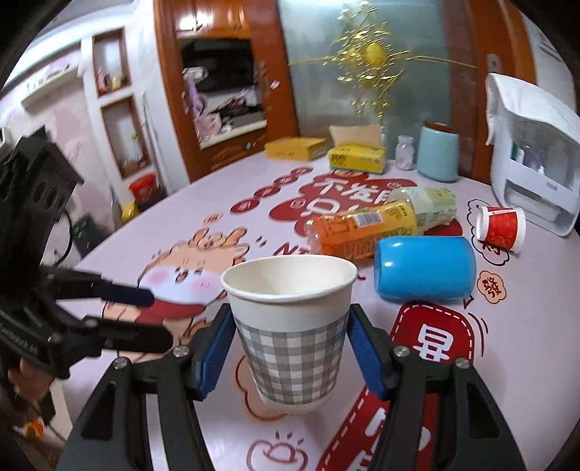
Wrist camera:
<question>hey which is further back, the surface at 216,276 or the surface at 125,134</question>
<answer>The surface at 125,134</answer>
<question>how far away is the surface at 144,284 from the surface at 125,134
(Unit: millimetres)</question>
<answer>1568 mm</answer>
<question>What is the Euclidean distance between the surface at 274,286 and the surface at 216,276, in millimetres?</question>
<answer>162 mm</answer>
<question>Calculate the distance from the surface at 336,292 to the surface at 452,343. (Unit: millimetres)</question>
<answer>168 mm</answer>
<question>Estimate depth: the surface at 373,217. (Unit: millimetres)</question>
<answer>232 mm</answer>
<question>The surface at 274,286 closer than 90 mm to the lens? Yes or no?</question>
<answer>No</answer>
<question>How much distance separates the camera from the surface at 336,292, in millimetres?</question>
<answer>88 mm</answer>
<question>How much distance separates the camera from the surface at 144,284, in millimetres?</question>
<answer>284 mm</answer>
